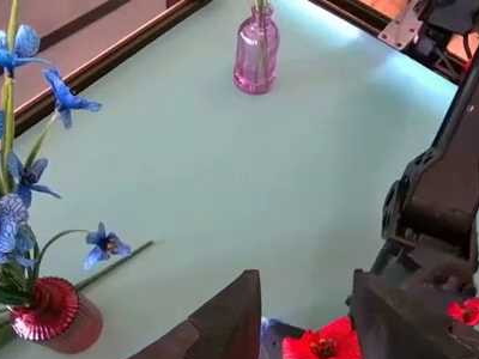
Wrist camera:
After going 40 centimeters forward, am I still short of the vase near x=59, y=322? Yes or no? No.
How much do I need to move up or down, in my own frame, to center the gripper on the vase near x=59, y=322? In centimetres, please. Digits only. Use signs: + is up. -14.7
The vase near x=59, y=322 is on the left or the right of the end effector? left
